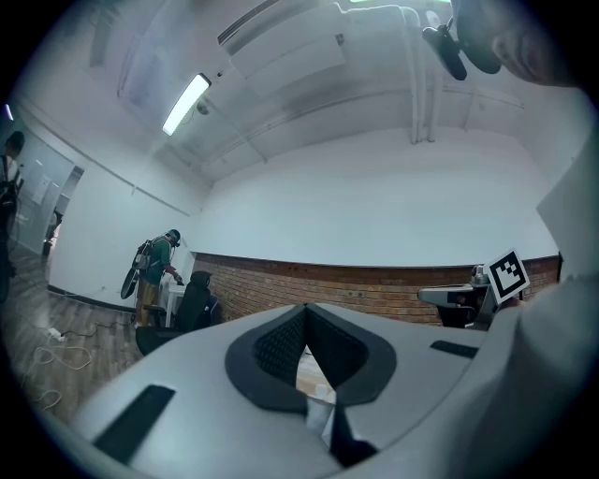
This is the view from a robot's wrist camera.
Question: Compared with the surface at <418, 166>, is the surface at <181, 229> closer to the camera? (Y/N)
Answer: N

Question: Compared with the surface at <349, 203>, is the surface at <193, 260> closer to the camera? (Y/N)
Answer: N

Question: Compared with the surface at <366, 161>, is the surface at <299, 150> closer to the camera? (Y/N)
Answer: N

